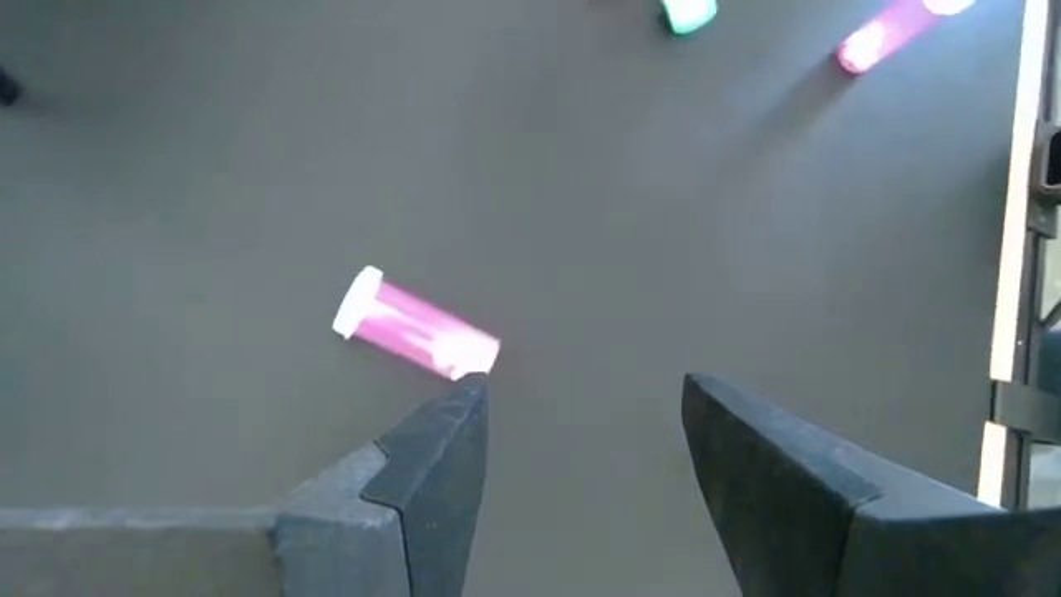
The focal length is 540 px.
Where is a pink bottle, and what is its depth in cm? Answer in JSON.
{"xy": [385, 315], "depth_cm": 20.7}
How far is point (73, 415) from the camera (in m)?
0.194
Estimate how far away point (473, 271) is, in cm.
23.9
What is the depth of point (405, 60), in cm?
24.6
